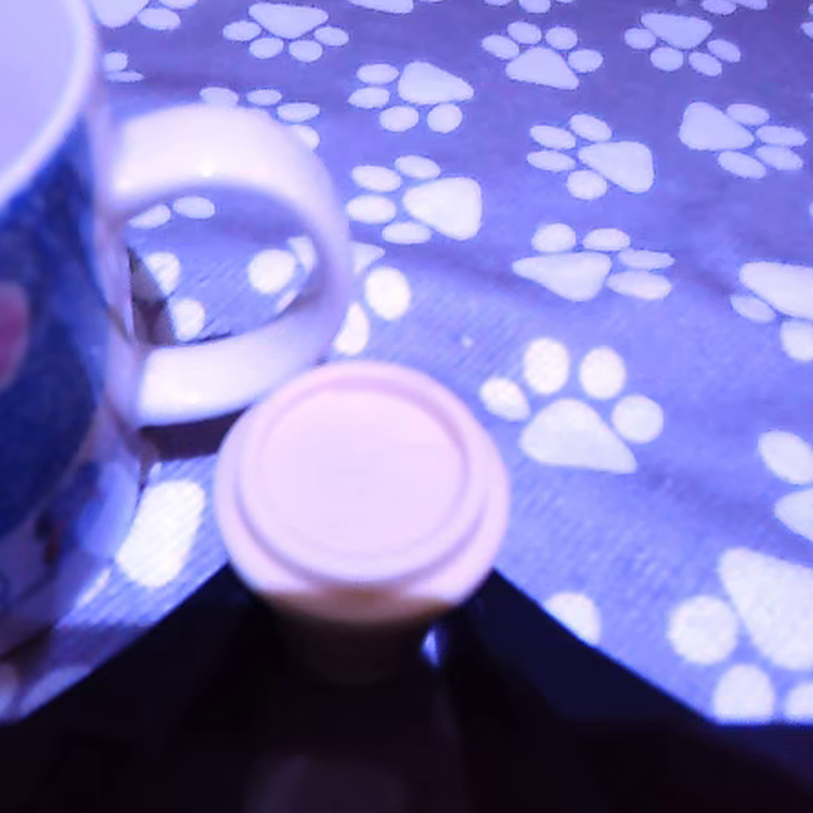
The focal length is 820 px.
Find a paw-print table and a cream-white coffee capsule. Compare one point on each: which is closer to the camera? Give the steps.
Paw-print table: pixel (680, 211), depth ≈ 19.4 cm
Cream-white coffee capsule: pixel (364, 496), depth ≈ 8.9 cm
Depths: 8.9 < 19.4
Closer to the camera: cream-white coffee capsule
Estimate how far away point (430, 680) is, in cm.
12.5
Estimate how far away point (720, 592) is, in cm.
13.4
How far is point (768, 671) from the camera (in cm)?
12.7
